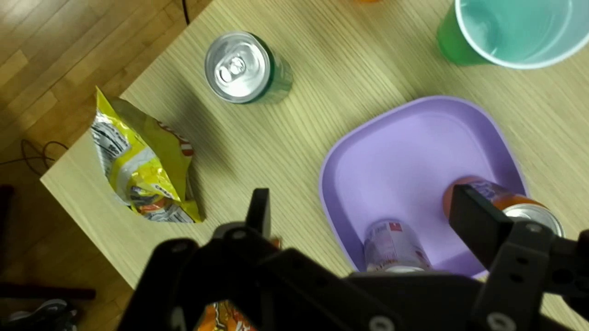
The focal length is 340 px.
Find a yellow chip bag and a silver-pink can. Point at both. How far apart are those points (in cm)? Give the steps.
Yellow chip bag: at (146, 153), depth ~ 31.2 cm
Silver-pink can: at (393, 249), depth ~ 30.3 cm
Gap in the image plane ~ 24.2 cm
Depth gap = 31.2 - 30.3 = 0.9 cm
Distance = sqrt(gap in the image plane**2 + depth gap**2) = sqrt(24.2**2 + 0.9**2) = 24.2 cm
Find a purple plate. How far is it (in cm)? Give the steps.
Location: (432, 143)
Edge pixels: (338, 240), (511, 155)
Size in the image = sqrt((511 - 338)**2 + (240 - 155)**2) = 193 px
True size ~ 18.5 cm
Depth = focal length * true size / size in the image = 340 * 18.5 / 193 = 32.6 cm
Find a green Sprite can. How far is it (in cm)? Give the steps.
Location: (248, 72)
Edge pixels: (248, 33), (248, 103)
Size in the image = 103 - 33 = 70 px
True size ~ 5.2 cm
Depth = focal length * true size / size in the image = 340 * 5.2 / 70 = 25.3 cm
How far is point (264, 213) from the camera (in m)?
0.132
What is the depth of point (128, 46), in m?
1.187
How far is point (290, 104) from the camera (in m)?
0.366
